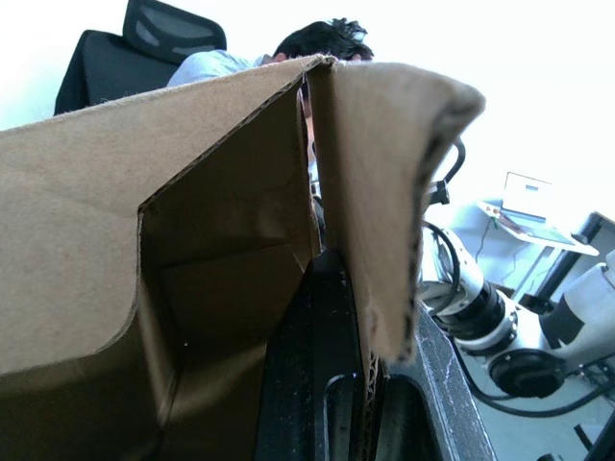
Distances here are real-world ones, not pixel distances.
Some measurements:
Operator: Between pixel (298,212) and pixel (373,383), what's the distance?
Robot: 74mm.
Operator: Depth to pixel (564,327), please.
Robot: 324mm.
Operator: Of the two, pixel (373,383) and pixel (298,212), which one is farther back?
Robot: Pixel (298,212).
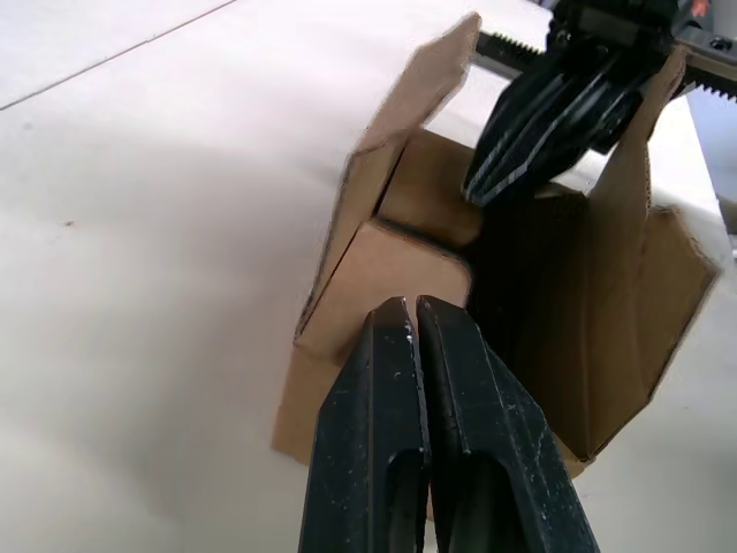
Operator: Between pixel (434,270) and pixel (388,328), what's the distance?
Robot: 37mm.
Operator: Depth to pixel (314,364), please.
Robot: 99mm.
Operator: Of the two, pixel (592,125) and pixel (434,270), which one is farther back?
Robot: Pixel (592,125).
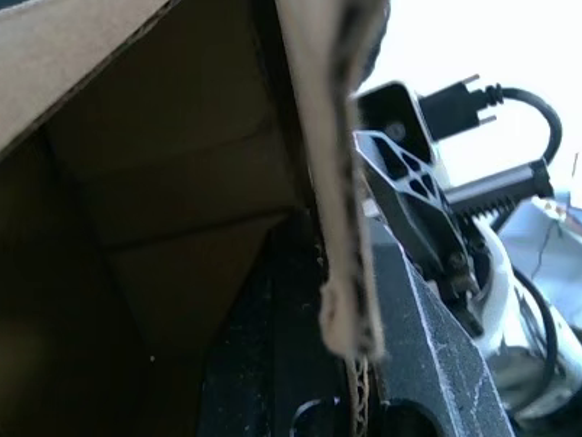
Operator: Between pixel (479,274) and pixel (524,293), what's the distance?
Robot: 102mm.
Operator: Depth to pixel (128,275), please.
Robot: 139mm.
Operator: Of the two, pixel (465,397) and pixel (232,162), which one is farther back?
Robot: Pixel (232,162).
